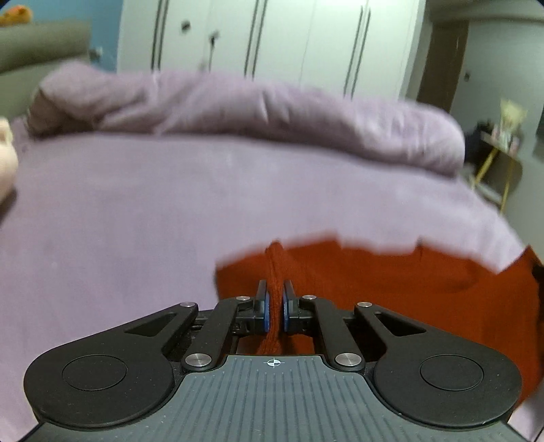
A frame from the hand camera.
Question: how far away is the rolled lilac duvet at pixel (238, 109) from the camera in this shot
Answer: about 63.6 cm

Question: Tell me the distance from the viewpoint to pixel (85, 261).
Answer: about 25.9 cm

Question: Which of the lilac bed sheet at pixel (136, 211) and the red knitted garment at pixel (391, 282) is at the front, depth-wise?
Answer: the red knitted garment

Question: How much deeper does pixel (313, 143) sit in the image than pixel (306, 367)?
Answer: about 64.5 cm

